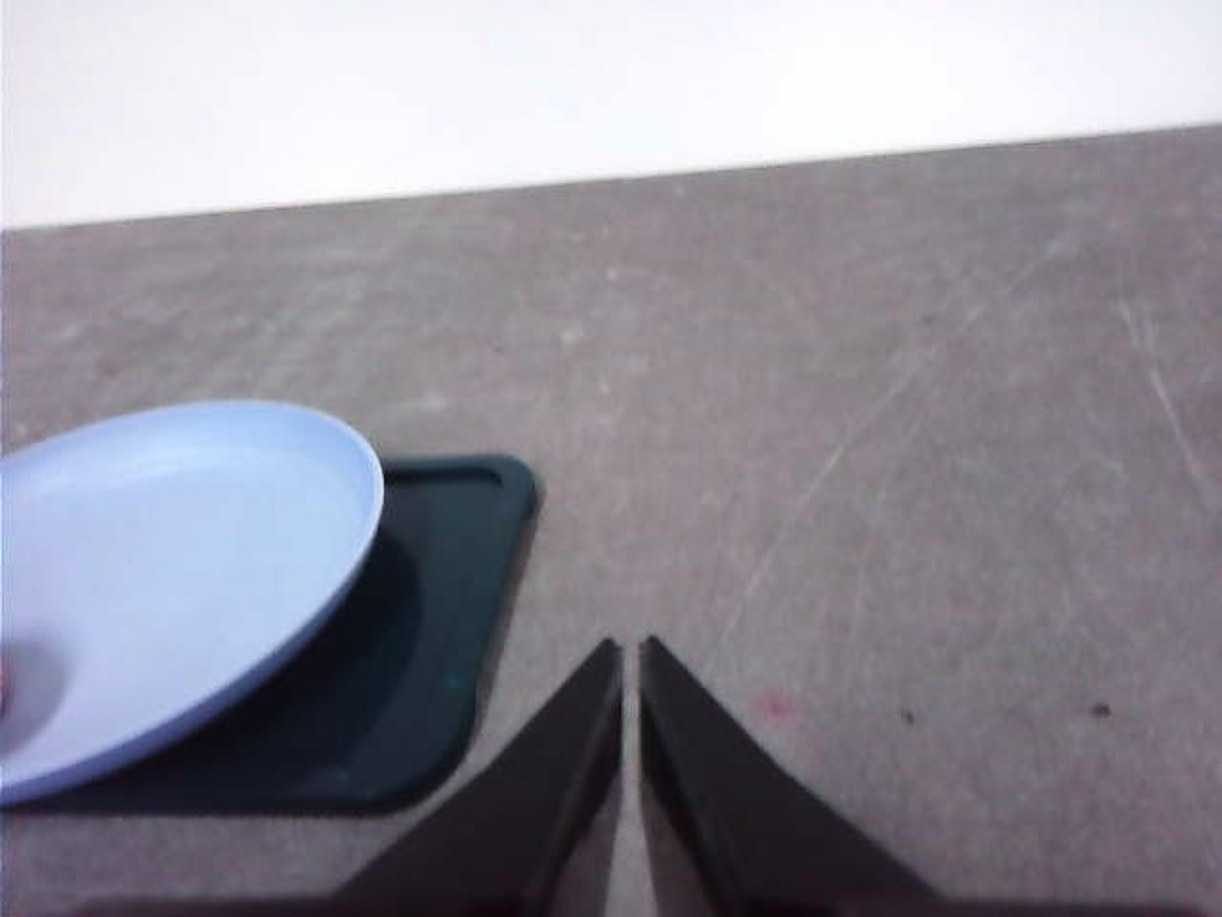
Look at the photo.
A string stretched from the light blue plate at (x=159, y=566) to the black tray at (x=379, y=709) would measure 12.6 centimetres.
